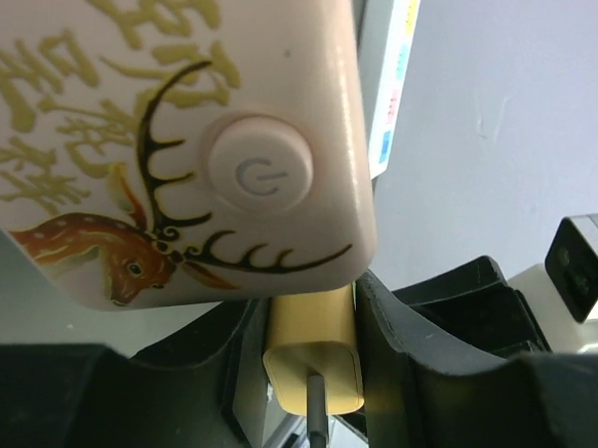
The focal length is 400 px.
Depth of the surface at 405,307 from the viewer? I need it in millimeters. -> around 102 mm
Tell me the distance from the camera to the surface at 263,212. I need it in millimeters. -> around 64 mm
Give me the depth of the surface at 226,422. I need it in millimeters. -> around 75 mm
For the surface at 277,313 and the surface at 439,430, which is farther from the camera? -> the surface at 277,313
